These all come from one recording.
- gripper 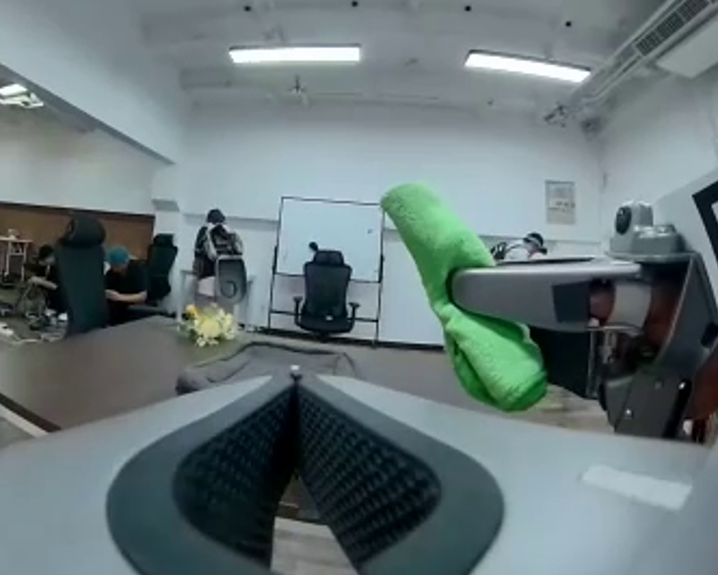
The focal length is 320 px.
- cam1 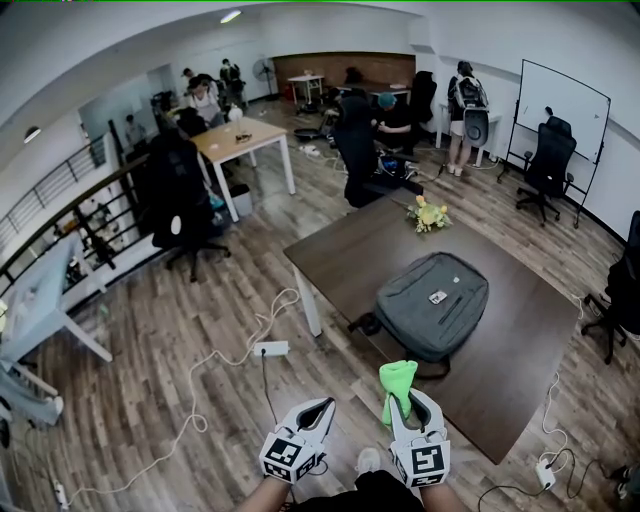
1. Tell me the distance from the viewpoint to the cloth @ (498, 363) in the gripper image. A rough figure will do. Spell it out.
eighteen centimetres
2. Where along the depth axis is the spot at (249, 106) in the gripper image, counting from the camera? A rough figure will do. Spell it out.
three hundred sixty-four centimetres
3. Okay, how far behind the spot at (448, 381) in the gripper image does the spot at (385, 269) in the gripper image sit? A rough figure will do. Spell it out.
three hundred four centimetres
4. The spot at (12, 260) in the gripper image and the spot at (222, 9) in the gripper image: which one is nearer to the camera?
the spot at (222, 9) in the gripper image
